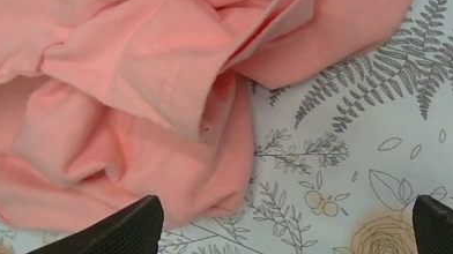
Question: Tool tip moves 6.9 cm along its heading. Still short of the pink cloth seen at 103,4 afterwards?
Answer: yes

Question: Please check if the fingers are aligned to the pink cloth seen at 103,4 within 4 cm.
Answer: no

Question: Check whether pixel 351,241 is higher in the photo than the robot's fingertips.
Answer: no

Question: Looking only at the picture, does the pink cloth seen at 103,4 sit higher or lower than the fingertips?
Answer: higher

